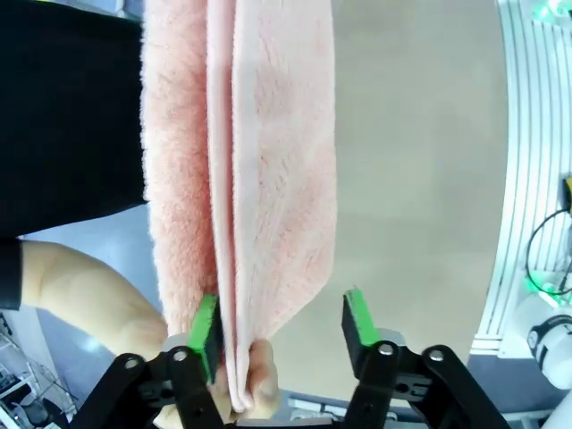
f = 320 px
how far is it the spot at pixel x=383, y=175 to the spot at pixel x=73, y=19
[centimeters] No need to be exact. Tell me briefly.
The distance is about 58 centimetres.

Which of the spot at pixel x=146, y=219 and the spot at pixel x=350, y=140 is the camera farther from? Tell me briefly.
The spot at pixel x=146, y=219.

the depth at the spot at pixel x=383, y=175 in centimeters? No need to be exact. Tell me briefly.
Somewhere near 54 centimetres.

